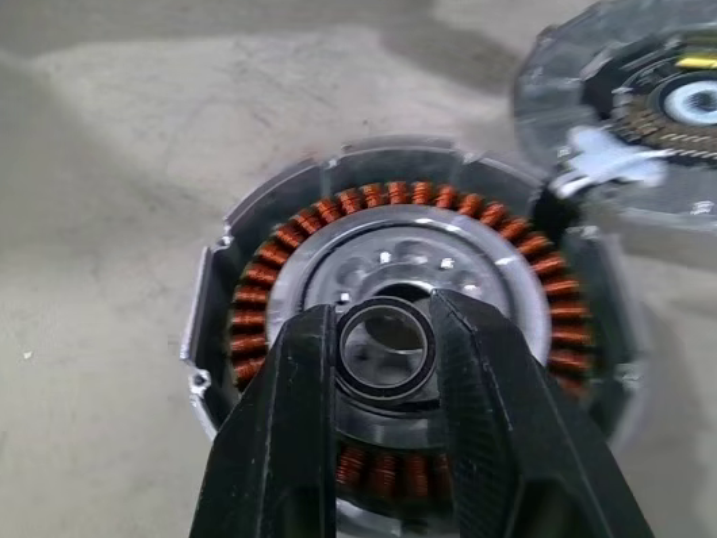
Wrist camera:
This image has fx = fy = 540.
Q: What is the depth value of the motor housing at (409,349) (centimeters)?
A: 10.8
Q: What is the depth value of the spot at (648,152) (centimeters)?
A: 13.1
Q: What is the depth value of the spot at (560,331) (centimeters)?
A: 11.6
